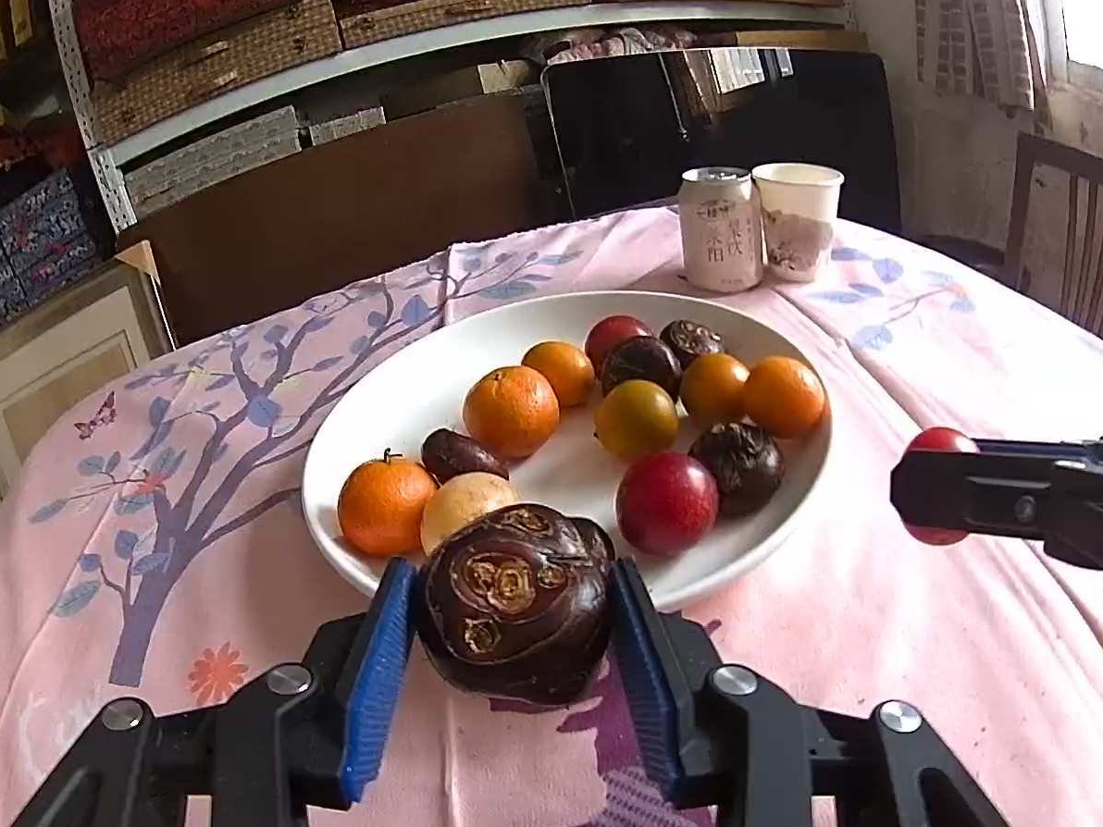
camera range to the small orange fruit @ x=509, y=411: 26.5 centimeters
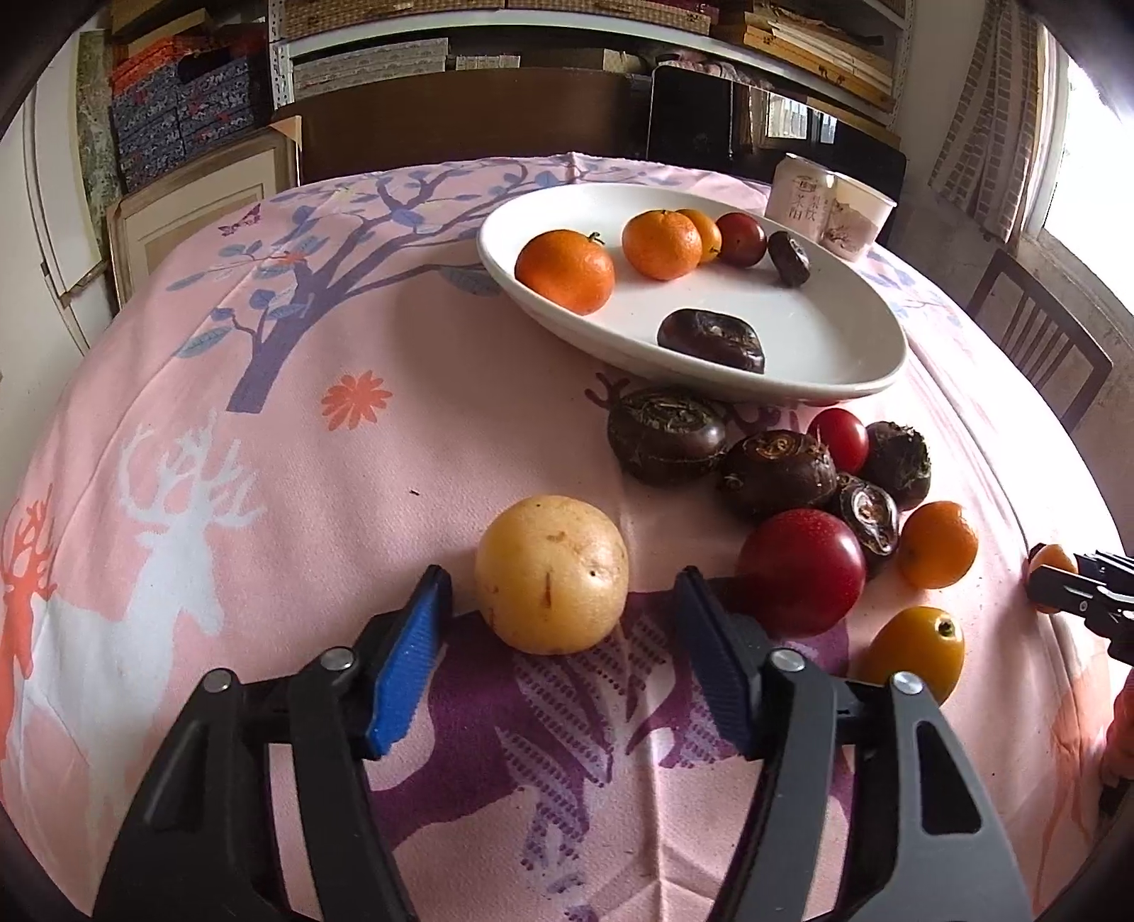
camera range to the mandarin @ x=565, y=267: 17.1 centimeters
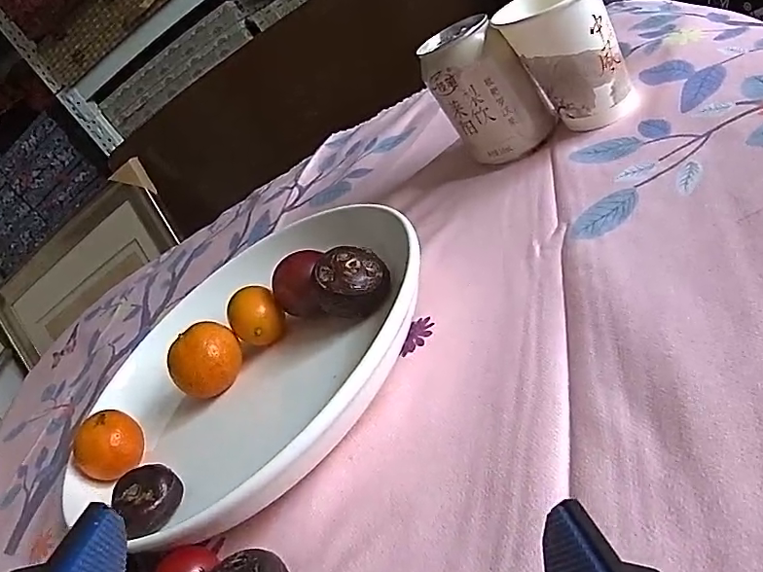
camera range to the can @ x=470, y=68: 33.1 centimeters
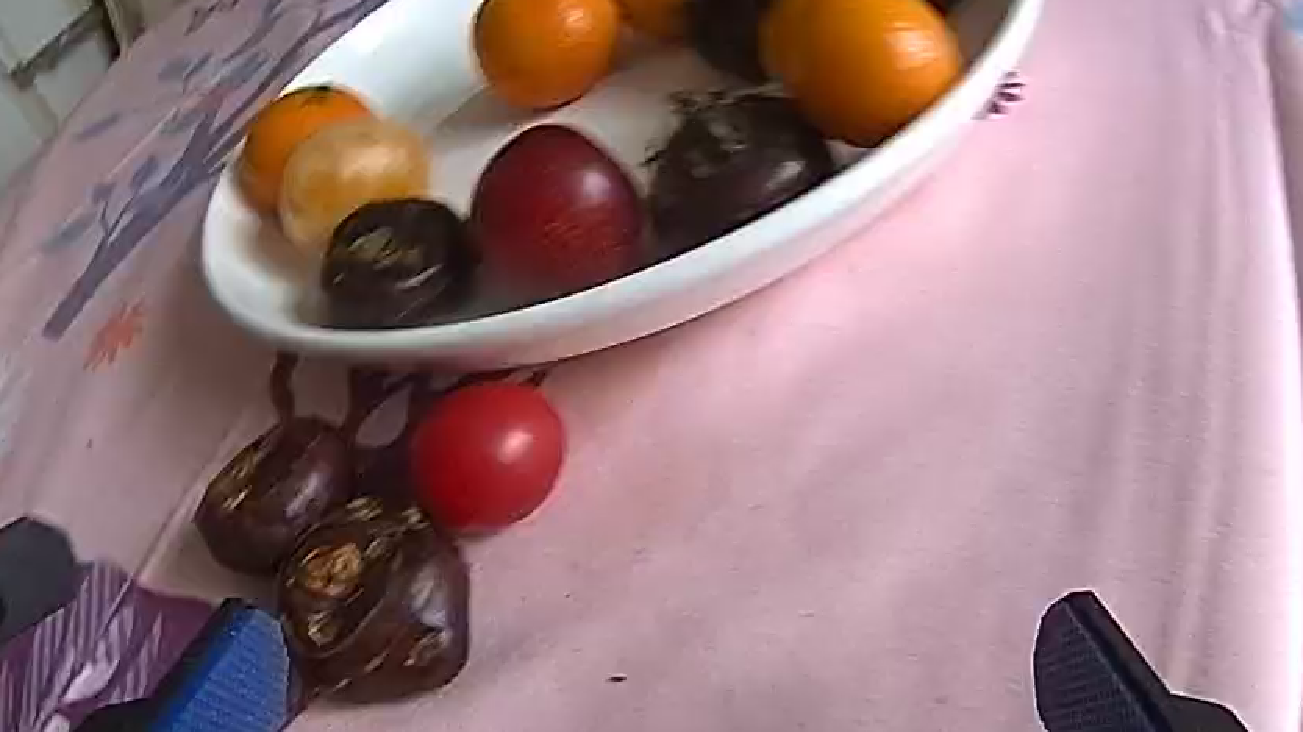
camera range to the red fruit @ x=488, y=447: 18.2 centimeters
